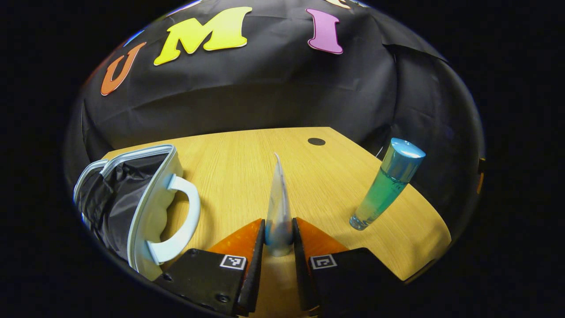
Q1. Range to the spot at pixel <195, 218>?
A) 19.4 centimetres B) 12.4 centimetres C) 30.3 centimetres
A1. B

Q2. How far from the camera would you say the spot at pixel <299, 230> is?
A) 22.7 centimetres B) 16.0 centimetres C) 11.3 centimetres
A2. C

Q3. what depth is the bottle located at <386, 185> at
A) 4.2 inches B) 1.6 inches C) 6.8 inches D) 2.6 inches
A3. A

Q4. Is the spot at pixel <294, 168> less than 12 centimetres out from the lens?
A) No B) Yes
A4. A

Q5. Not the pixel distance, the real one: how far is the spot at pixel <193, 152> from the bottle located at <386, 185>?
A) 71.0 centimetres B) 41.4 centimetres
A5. B

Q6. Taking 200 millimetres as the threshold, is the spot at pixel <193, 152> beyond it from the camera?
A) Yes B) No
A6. A

